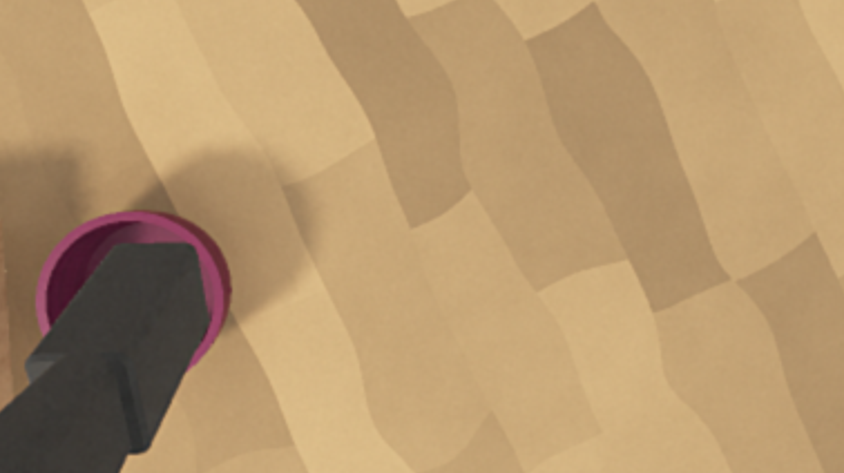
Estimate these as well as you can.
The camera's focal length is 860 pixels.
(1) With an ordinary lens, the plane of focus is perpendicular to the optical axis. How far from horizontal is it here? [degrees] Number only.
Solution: 6
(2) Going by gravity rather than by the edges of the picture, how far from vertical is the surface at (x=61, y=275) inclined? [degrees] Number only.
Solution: 4
